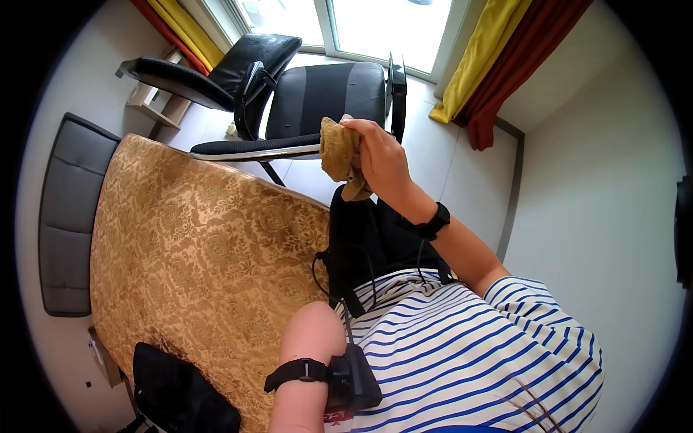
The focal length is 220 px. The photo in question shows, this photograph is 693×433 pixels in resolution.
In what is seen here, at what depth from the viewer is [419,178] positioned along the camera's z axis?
3.601ft

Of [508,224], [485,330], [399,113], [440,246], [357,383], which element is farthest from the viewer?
[508,224]

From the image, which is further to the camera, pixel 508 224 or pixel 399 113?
pixel 508 224

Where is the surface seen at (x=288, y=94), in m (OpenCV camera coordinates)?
(-0.251, -0.533, 0.712)

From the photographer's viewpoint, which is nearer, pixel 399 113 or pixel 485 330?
pixel 485 330

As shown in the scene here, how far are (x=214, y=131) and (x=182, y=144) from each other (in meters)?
0.416

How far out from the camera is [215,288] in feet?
2.113

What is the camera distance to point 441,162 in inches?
42.24

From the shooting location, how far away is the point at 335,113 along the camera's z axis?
0.687 m

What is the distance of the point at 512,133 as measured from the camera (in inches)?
39.70

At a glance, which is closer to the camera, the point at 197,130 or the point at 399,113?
the point at 399,113

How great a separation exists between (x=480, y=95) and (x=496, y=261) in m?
0.874

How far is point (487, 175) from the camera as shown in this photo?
1041 mm

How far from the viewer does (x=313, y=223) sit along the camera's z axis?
0.675m

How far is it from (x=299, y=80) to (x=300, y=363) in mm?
917

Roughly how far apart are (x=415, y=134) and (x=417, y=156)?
14.6cm

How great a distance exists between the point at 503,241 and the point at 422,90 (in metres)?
1.014

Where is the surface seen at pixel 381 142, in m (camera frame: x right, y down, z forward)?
(0.035, -0.114, 0.264)

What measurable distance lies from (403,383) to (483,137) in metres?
1.248

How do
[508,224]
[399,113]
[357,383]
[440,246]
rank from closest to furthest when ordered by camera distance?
1. [357,383]
2. [440,246]
3. [399,113]
4. [508,224]

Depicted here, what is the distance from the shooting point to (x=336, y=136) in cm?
27.7

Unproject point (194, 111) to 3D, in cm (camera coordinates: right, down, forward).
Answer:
(-120.4, -91.1, 116.6)

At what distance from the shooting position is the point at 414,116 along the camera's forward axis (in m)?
1.145
